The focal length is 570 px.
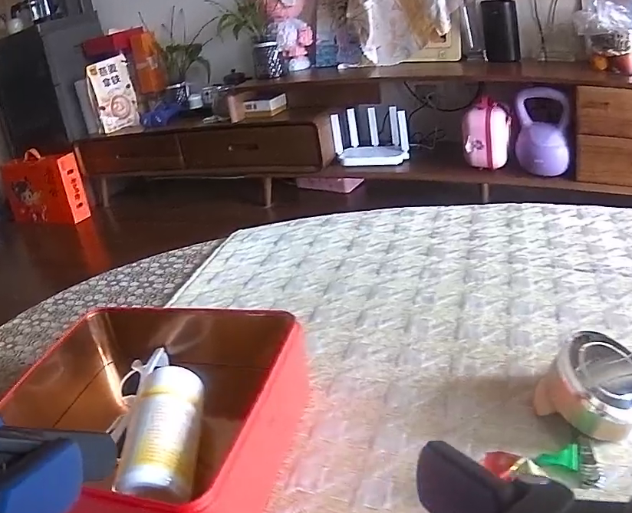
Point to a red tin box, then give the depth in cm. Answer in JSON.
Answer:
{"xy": [264, 427], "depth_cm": 31.7}

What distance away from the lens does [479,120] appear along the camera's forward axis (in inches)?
66.29

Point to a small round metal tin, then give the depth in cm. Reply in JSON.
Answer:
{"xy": [601, 389], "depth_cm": 32.2}

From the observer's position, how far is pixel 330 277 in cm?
57.5

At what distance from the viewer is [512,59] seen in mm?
1762

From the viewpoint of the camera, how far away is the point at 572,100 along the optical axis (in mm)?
1541

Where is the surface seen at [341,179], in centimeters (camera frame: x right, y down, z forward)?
(9.9, -29.1, 216.0)

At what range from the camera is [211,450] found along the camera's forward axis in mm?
370

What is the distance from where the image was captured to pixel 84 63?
7.748 feet

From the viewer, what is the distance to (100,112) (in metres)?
2.270

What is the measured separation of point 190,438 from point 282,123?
1708mm

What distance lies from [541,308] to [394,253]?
0.586 ft

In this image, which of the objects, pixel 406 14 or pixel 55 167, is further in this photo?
pixel 55 167

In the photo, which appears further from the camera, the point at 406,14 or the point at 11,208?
the point at 11,208

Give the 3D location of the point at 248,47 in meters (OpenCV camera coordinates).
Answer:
(-0.249, -0.834, 2.155)

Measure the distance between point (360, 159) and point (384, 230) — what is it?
4.420 ft

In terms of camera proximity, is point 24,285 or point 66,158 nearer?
point 24,285

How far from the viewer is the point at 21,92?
2358 mm

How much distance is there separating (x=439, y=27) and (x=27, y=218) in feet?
6.604
